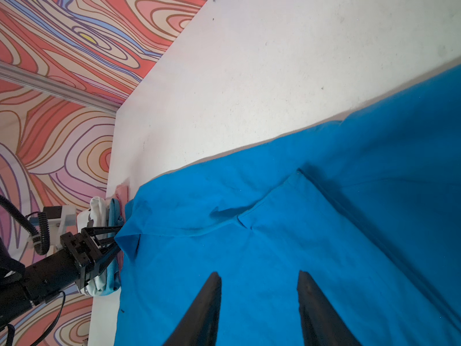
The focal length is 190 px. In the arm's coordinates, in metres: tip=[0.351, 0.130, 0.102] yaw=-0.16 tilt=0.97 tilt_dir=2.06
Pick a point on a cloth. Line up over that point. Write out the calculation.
Cloth: pixel (406, 210)
Going straight down, the gripper lands at: (321, 260)
Gap right in the picture ≈ 0.059 m
Gap up in the picture ≈ 0.034 m
Picture right, in the arm's axes = (cos(yaw), sin(yaw)) = (cos(-0.16), sin(-0.16)) = (0.987, -0.159)
Picture up, in the arm's axes = (-sin(yaw), cos(yaw)) = (0.159, 0.987)
Move = gap right * picture right + gap up * picture up = 0.059 * (0.987, -0.159) + 0.034 * (0.159, 0.987) = (0.064, 0.024) m
New position = tip + move = (0.351, 0.130) + (0.064, 0.024) = (0.415, 0.154) m
Length of the move = sqrt(0.064^2 + 0.024^2) = 0.068 m
Lined up before moving (within 0.02 m)? 0.068 >= 0.02, so no
